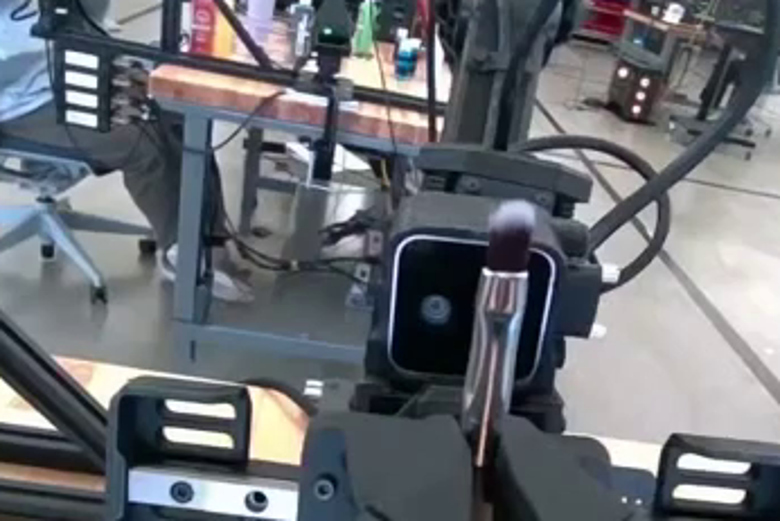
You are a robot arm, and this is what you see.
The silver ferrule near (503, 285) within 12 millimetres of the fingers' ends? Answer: nope
